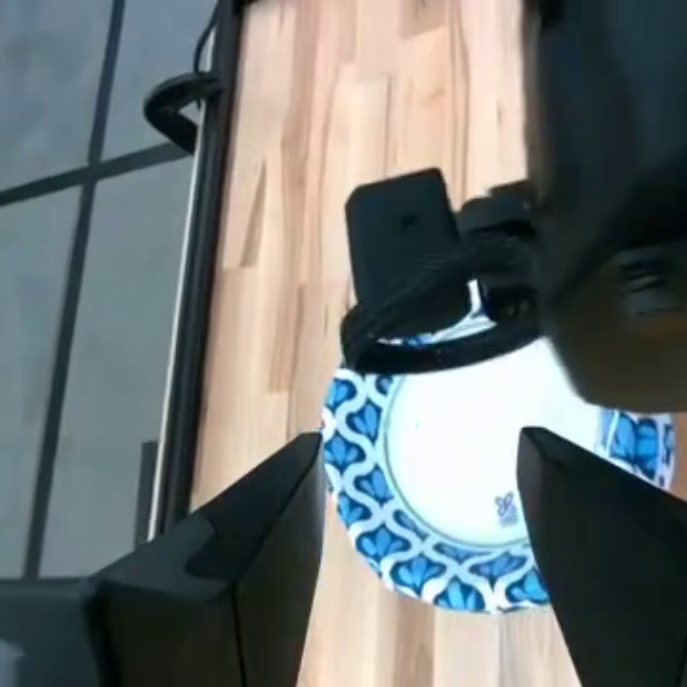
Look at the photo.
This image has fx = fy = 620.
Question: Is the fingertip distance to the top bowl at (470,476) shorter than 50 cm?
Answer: Yes

